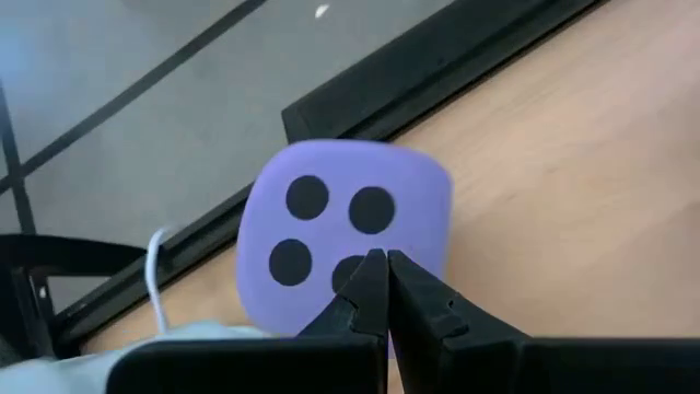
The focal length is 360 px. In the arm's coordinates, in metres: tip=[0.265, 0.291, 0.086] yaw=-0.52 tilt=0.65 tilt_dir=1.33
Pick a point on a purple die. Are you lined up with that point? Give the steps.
Purple die: pixel (329, 220)
Where the gripper would land if lowered vertically: (406, 279)
Gap right in the picture ≈ -0.023 m
Gap up in the picture ≈ 0.018 m
Picture right, in the arm's axes = (cos(yaw), sin(yaw)) = (cos(-0.52), sin(-0.52)) = (0.868, -0.497)
Picture up, in the arm's axes = (-sin(yaw), cos(yaw)) = (0.497, 0.868)
Move = gap right × picture right + gap up × picture up = -0.023 × (0.868, -0.497) + 0.018 × (0.497, 0.868) = (-0.011, 0.027) m
Target = tip + move = (0.265, 0.291) + (-0.011, 0.027) = (0.254, 0.318) m
Length of the move = √((-0.011)² + 0.027²) = 0.029 m
Lined up (within 0.02 m)? 0.029 ≥ 0.02, so no
